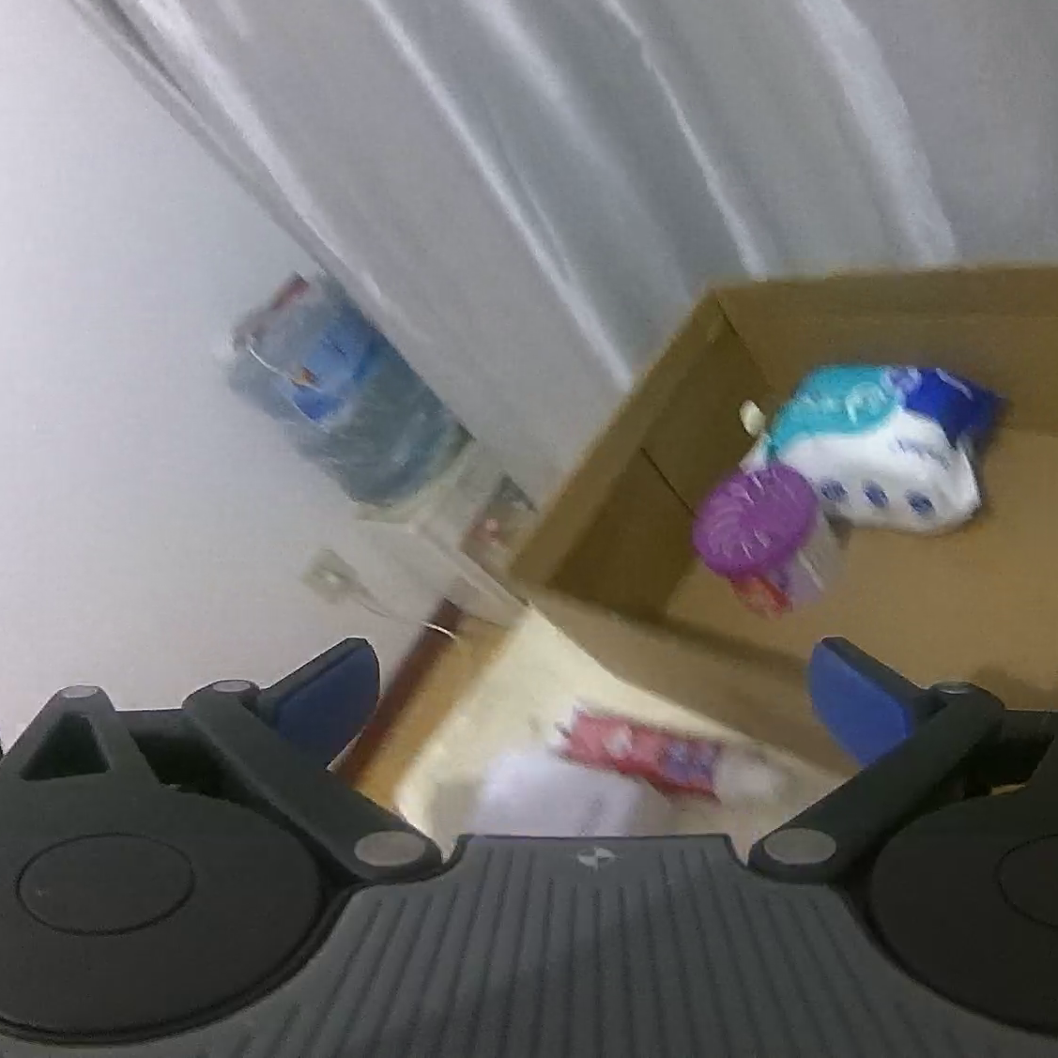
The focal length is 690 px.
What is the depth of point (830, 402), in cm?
33.8
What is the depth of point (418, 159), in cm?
58.5
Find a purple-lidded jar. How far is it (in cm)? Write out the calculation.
Location: (760, 534)
Edges: (719, 486), (822, 589)
Apparent size = sqrt((822 - 719)**2 + (589 - 486)**2) = 146 px
Real size ~ 7.5 cm
Distance = focal length * real size / apparent size = 690 * 7.5 / 146 = 35.4 cm
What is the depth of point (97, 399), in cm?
90.6
